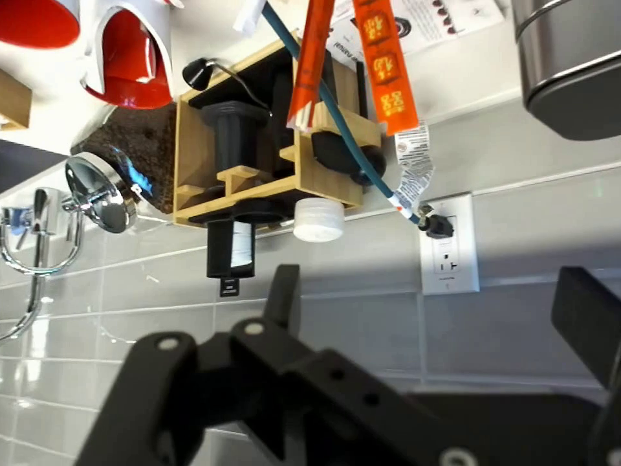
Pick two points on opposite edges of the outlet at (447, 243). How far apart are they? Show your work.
Actual size ~ 6.4 cm
Endpoints: (420, 246), (474, 242)
Apparent size = sqrt((474 - 420)**2 + (246 - 242)**2) = 54 px
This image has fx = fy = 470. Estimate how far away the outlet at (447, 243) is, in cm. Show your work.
Distance = focal length * actual size / apparent size = 470 * 6.4 / 54 = 55.7 cm
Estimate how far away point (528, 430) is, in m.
0.086
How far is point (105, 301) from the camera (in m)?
1.029
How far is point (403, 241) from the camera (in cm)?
59.5
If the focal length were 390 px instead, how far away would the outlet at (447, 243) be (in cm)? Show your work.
Distance = focal length * actual size / apparent size = 390 * 6.4 / 54 = 46.2 cm
